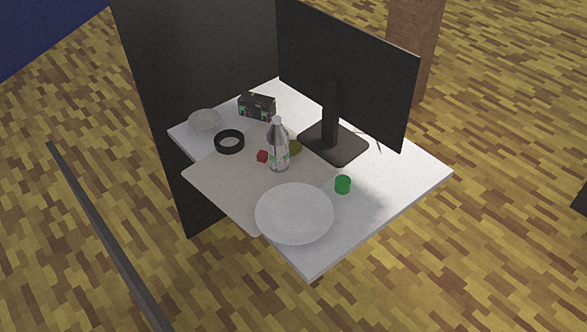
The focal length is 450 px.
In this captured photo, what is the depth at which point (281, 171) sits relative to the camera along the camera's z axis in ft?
4.838

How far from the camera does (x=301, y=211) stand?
1.358 metres

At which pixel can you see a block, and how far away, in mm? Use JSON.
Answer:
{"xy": [262, 156], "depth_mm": 1490}

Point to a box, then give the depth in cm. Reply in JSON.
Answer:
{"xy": [257, 106], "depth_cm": 162.0}

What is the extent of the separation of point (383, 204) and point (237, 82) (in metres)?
0.904

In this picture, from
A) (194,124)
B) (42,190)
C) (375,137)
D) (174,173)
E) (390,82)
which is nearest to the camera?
(390,82)

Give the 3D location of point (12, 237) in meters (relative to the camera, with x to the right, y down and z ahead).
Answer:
(-1.487, 0.379, 2.369)

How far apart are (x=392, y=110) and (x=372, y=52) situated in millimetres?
174

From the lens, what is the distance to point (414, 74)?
1.139 metres

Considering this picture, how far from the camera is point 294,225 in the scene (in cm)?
132.2

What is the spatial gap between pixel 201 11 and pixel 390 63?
799mm

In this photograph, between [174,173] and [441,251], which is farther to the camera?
[441,251]

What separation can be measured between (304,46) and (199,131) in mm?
486

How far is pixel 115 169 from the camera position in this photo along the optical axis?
270.7cm

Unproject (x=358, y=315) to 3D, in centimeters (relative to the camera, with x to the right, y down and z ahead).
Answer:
(29.4, 67.8, 203.3)

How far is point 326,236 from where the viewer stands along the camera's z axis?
51.20 inches

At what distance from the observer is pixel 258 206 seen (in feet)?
4.452

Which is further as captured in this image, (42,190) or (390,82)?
(42,190)

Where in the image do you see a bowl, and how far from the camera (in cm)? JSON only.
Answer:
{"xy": [204, 120], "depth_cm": 167.1}

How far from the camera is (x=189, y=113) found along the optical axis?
6.116 ft
